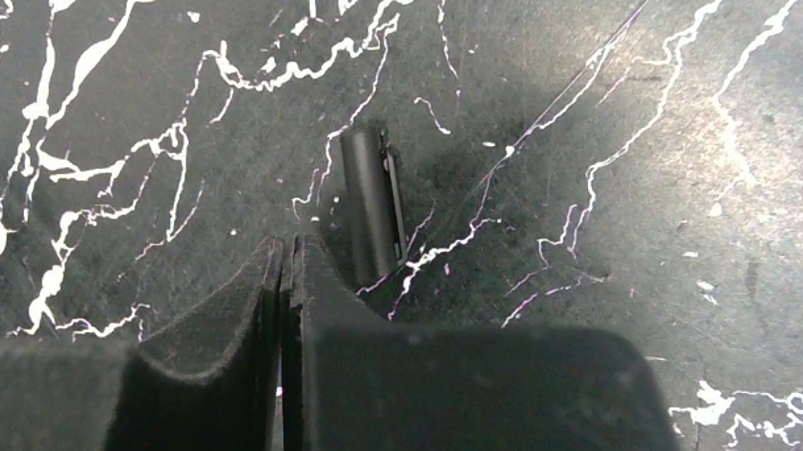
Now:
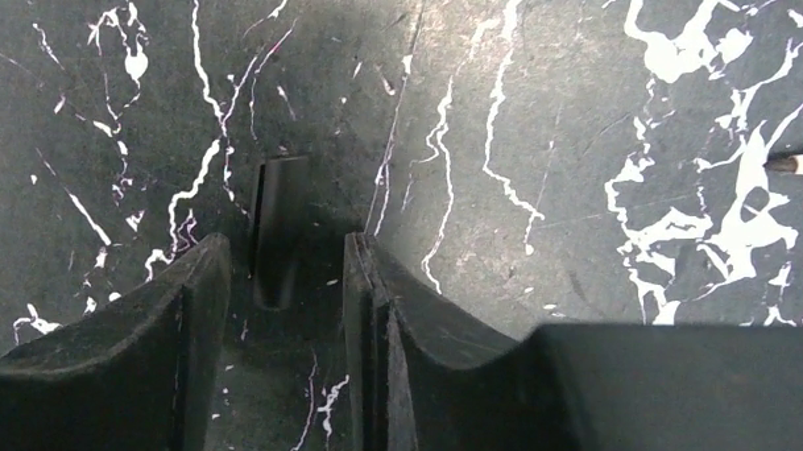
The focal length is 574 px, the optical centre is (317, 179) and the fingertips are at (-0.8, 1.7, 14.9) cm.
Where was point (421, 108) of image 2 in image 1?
[677, 6]
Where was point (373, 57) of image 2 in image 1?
out of view
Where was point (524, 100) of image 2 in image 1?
out of view
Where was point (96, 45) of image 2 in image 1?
out of view
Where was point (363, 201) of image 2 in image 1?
[560, 76]
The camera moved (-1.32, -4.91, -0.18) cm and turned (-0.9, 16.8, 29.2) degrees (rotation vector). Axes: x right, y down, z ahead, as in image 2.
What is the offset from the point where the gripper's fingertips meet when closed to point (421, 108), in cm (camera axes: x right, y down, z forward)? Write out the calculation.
Match in image 1: (677, 6)
Lens distortion: small
With the camera's turn undone = (677, 6) rotated by (0.9, -16.8, -29.2) degrees = (368, -86)
Parallax in y = -86 - 108 = -194 px
Pixels from centre = -86 - 179 = -265 px
Depth = (focal length * move down - pixels from centre * move ahead) / parallax = (574 * (-4.91) - (-265) * (-0.18)) / (-194) = (-2818.34 - 47.7) / (-194) = -2866.04 / (-194) = 14.8 cm
Right of the camera = (x - centre x) * depth / focal length = (421 - 317) * 14.8 / 574 = 2.7 cm
Down from the camera = (y - centre y) * depth / focal length = (108 - 179) * 14.8 / 574 = -1.8 cm
Offset = (right, down, depth) - fingertips = (2.7, -1.8, 14.8) - (-0.8, 1.7, 14.9) = (3.5, -3.5, -0.1) cm
Would the fingertips close on that exact spot? no
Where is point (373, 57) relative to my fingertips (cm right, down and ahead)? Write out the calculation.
Match in image 1: out of view, so can't triangulate
Depth by eye: about 14.3 cm
Right of the camera = (x - centre x) * depth / focal length = (373 - 317) * 14.3 / 574 = 1.4 cm
Down from the camera = (y - centre y) * depth / focal length = (57 - 179) * 14.3 / 574 = -3.0 cm
Offset = (right, down, depth) - fingertips = (1.4, -3.0, 14.3) - (-0.8, 1.7, 14.9) = (2.2, -4.7, -0.6) cm
Would the fingertips close on that exact spot? no
